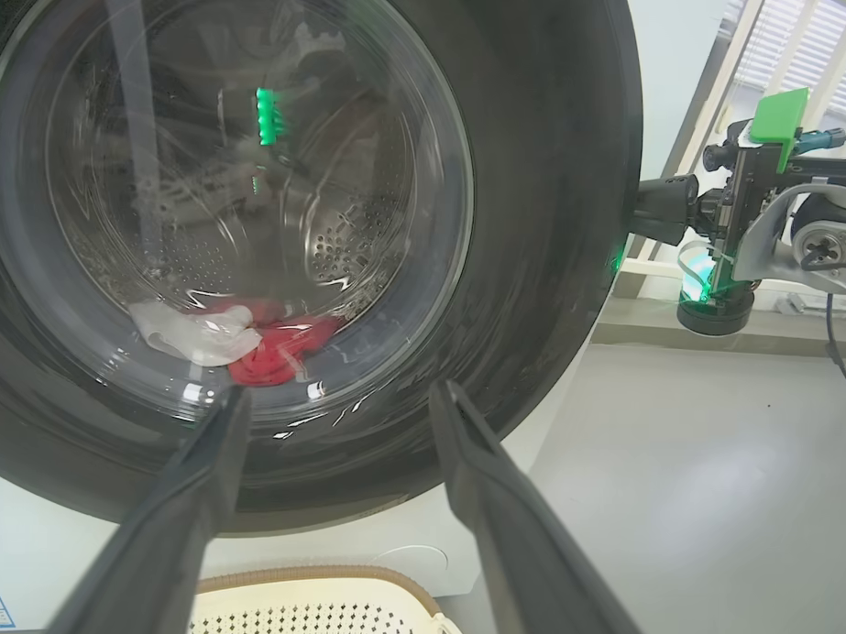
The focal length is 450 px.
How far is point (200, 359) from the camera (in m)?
0.398
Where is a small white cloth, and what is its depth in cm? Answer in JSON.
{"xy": [211, 339], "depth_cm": 40.4}
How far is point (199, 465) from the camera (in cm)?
8.1
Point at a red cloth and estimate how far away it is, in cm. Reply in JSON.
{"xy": [292, 339], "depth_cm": 40.8}
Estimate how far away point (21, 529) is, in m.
0.376
